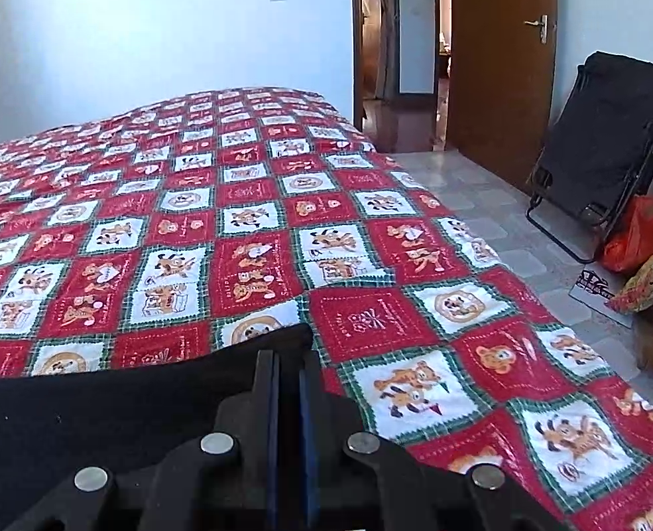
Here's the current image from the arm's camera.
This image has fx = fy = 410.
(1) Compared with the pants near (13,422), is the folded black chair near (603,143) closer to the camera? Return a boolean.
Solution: False
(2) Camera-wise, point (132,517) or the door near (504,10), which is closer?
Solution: Point (132,517).
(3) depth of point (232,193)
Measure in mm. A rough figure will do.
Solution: About 622 millimeters.
